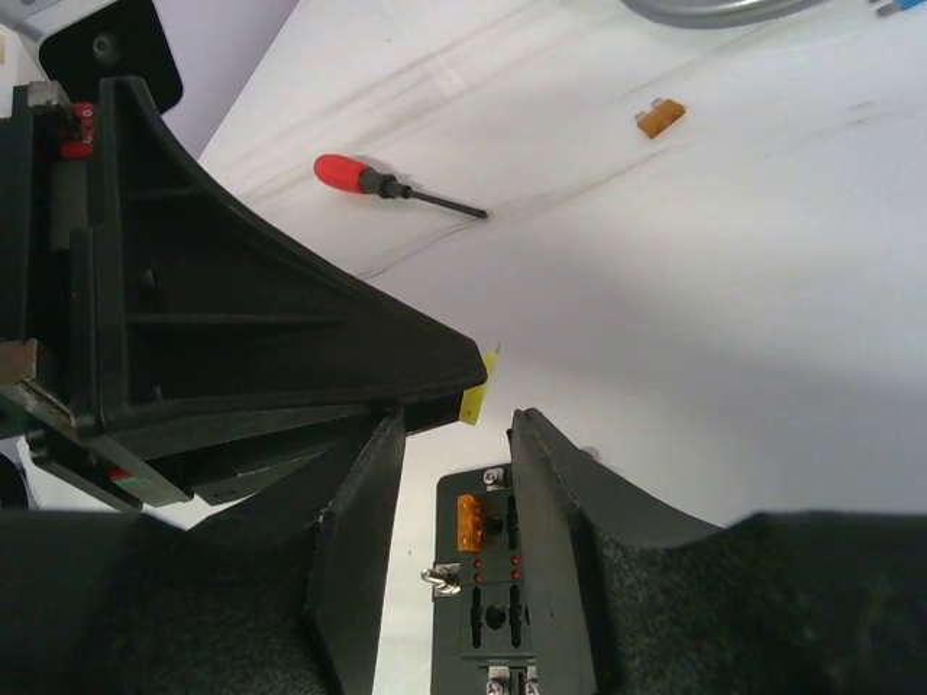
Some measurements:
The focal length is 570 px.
Q: Measure the sideways offset of the red-handled screwdriver from the jaws. Use cm.
A: left 8.2cm
Q: Looking down the gripper's axis, how far ahead of the tips is the red-handled screwdriver, in cm?
A: ~25.7cm
Q: How far does the TCP still need to travel forward to reach the level of the yellow fuse seen at (468,506), in cm?
A: ~0.7cm
Q: what sideways move puts the gripper in line with the yellow fuse seen at (468,506), in cm?
A: right 0.6cm
